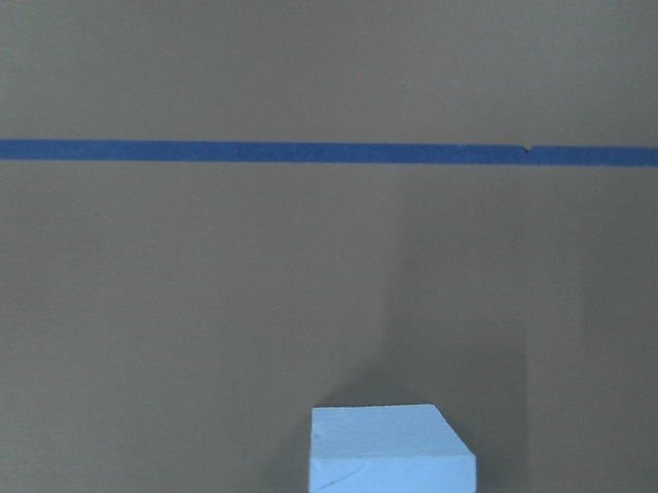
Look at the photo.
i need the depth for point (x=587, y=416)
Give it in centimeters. Close to 23.5 cm.
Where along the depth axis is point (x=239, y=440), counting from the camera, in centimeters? It's about 23.0 cm away.
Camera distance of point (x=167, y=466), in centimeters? Somewhere near 22.9 cm.
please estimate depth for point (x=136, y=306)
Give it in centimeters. 23.0 cm or so.
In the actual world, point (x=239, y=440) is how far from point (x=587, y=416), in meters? The distance is about 0.172 m.
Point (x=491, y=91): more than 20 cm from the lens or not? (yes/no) Yes
